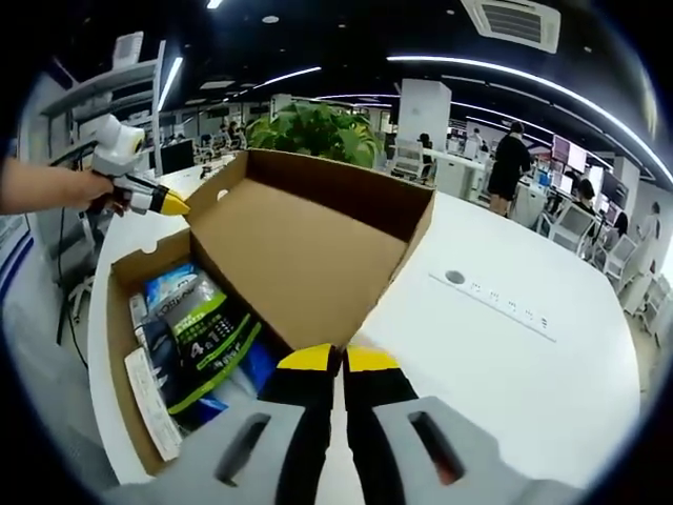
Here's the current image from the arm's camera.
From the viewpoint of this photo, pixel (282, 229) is 24.0 centimetres away.
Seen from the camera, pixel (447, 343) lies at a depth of 24.7 centimetres.
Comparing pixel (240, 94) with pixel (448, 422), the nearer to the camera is pixel (448, 422).
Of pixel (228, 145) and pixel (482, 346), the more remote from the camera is pixel (228, 145).
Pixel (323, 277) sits 19.4 centimetres from the camera.
